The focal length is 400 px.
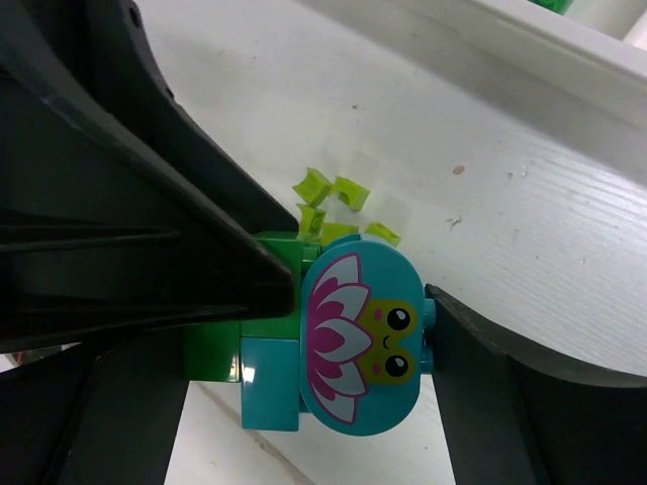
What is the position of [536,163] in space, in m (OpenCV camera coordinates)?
(0.101, -0.039, 0.190)

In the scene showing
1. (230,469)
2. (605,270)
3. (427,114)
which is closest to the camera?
(605,270)

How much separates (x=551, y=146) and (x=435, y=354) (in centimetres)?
12.3

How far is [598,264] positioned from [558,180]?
1.67 inches

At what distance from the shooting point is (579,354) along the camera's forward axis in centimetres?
18.4

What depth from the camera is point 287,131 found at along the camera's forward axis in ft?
0.815

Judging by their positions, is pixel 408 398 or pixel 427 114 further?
pixel 427 114

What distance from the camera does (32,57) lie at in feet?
0.263

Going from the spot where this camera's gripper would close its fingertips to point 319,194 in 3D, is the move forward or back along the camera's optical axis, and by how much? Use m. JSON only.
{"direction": "forward", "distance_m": 0.080}

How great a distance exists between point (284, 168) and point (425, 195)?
8.9cm

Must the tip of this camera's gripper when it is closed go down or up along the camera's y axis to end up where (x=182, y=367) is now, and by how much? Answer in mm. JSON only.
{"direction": "down", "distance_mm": 20}

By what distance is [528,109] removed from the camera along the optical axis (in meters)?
0.191

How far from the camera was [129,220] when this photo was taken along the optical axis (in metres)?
0.094

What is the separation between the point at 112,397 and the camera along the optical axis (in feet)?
0.283

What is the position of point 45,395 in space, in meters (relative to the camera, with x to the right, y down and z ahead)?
(-0.047, 0.025, 0.066)

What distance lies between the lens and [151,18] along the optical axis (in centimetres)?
29.7

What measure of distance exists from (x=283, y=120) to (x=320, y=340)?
169 millimetres

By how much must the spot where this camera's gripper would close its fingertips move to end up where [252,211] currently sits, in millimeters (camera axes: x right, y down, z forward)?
(-25, -33, 16)

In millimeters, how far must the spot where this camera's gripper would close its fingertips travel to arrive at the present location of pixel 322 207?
99

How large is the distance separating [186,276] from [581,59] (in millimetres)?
150

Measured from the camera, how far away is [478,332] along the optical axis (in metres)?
0.097

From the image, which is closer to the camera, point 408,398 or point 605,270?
point 408,398

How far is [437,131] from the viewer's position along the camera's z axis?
210mm

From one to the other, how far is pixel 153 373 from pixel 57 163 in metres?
0.057

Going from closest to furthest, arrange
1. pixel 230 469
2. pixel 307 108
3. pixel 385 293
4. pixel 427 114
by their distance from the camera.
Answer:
pixel 385 293
pixel 427 114
pixel 307 108
pixel 230 469

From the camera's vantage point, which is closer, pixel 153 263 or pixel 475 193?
pixel 153 263

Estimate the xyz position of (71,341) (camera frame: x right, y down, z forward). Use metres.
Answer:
(-0.060, 0.023, 0.093)
